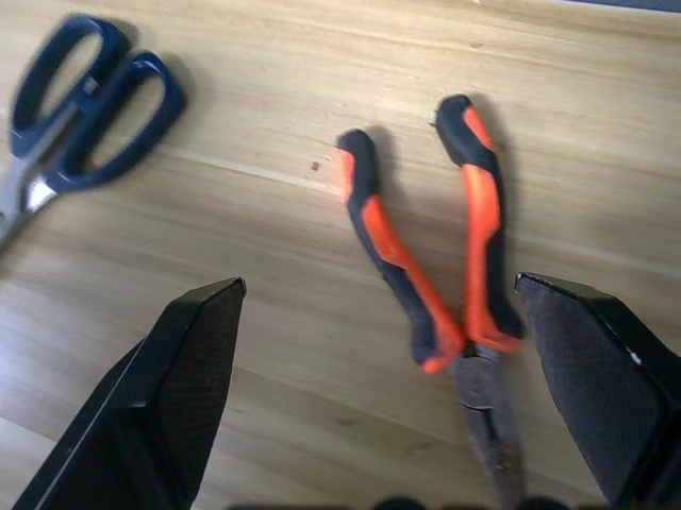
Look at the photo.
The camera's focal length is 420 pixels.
Where in the image can you see the pliers?
Answer: 418,289
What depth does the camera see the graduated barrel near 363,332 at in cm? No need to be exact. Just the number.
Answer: no graduated barrel visible
